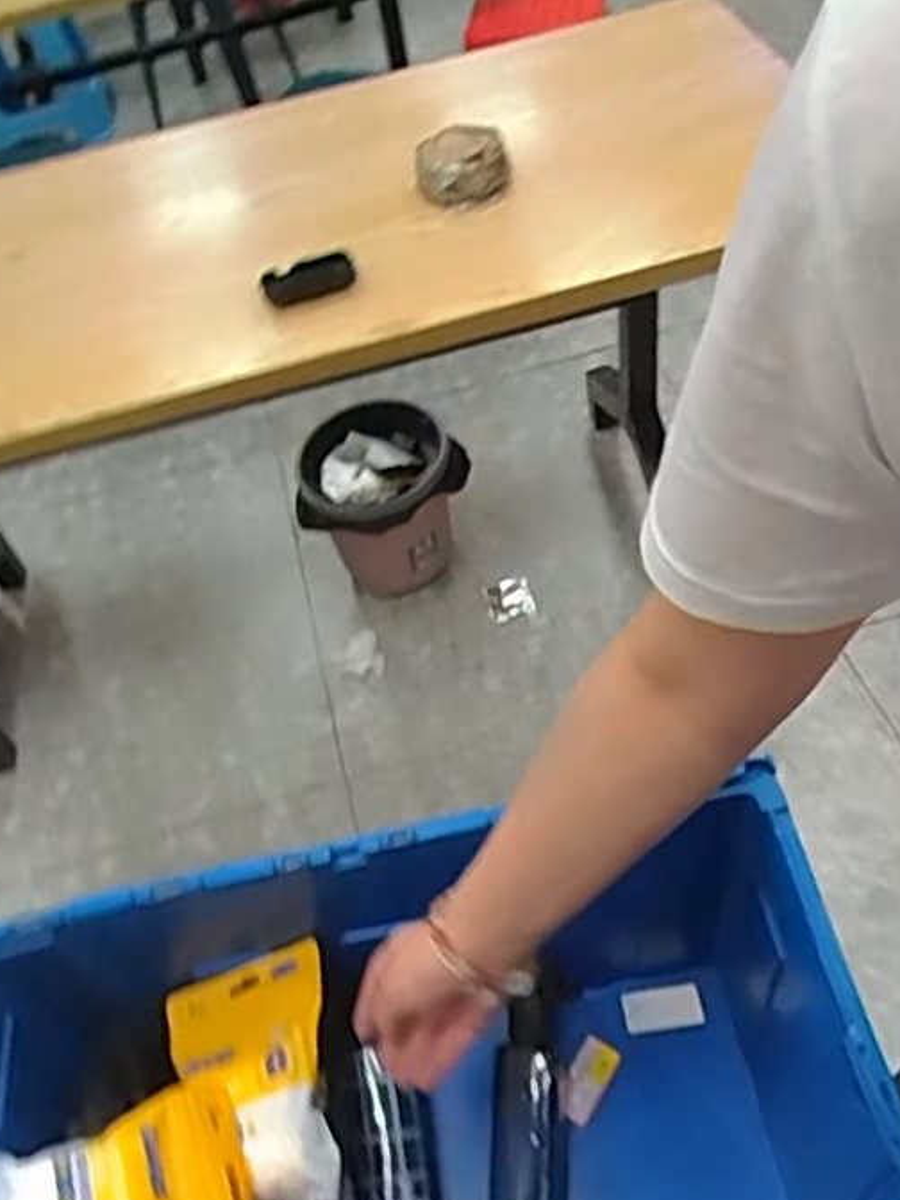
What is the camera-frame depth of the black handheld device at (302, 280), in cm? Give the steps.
Edges: (261, 293), (355, 266)
Physical span across the view ≈ 11.1 cm
Span in the image = √((355 − 261)² + (293 − 266)²) = 98 px
Focal length ≈ 1010 px
Distance = focal length × physical span ÷ span in the image = 1010 × 11.1 ÷ 98 = 114.4 cm
